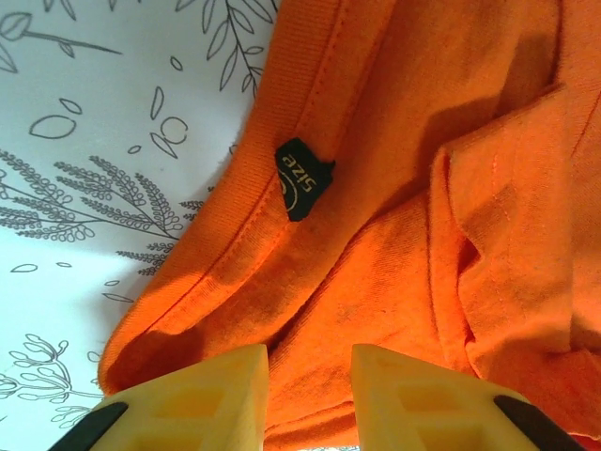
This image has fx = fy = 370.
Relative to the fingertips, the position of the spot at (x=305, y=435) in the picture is lower.
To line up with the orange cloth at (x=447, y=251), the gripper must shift right.
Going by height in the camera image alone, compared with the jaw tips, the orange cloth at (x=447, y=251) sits higher.
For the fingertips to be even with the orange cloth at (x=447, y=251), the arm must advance 2.3 cm.
